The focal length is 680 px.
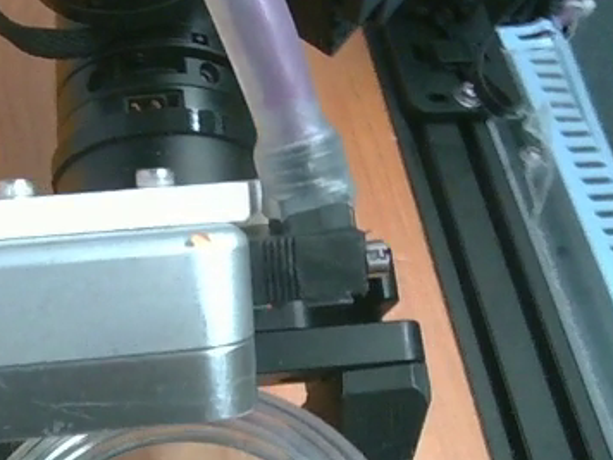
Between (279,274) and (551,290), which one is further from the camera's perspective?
(551,290)

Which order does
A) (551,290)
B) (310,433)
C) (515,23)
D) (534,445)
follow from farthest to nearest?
1. (515,23)
2. (551,290)
3. (534,445)
4. (310,433)

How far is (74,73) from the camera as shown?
0.17 m

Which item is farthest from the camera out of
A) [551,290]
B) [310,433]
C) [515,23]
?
[515,23]

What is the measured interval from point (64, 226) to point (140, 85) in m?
0.09

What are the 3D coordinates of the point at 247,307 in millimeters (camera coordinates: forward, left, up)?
(83, 7, -10)

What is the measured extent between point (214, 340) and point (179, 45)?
111mm

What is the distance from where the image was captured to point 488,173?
396 millimetres

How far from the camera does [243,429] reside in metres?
0.10

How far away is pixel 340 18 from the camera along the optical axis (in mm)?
207

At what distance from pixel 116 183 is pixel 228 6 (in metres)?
0.08

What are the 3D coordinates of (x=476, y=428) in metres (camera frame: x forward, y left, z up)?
(0.312, -0.076, -0.090)

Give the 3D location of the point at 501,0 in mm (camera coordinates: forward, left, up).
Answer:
(457, -120, 142)

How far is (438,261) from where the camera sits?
1.177ft

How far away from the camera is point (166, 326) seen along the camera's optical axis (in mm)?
79

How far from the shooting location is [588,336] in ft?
1.15

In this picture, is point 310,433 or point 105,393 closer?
point 105,393

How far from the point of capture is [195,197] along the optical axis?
3.42 inches

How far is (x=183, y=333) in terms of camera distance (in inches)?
3.11

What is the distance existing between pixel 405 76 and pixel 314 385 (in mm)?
293

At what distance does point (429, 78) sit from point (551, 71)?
88 millimetres

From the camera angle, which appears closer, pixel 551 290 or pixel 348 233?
pixel 348 233
